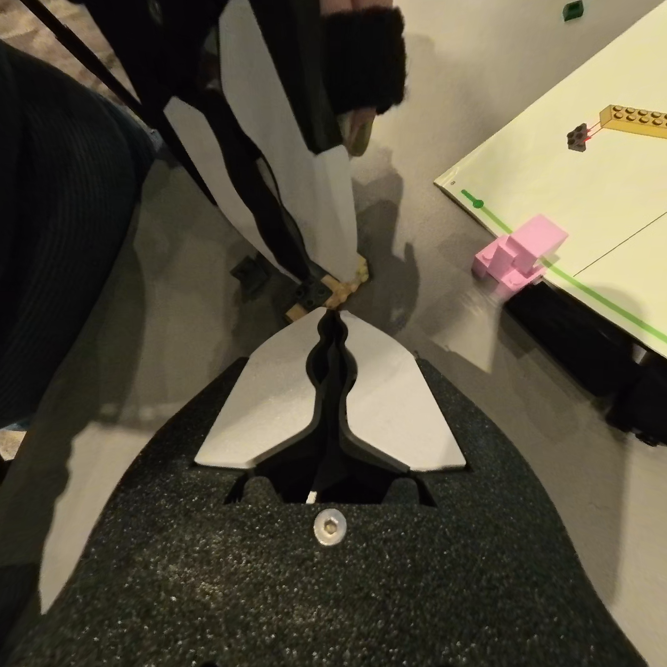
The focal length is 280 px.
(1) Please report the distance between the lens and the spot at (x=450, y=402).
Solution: approximately 7.9 cm
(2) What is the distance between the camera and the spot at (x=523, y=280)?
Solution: approximately 11.9 cm
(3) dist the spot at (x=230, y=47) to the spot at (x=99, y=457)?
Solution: approximately 23.0 cm
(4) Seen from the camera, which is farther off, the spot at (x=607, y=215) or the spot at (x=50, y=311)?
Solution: the spot at (x=50, y=311)
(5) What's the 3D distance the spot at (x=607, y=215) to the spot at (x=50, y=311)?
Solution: approximately 33.6 cm
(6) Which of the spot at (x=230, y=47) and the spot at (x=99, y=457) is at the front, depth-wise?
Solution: the spot at (x=230, y=47)
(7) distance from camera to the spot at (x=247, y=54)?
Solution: approximately 7.9 cm
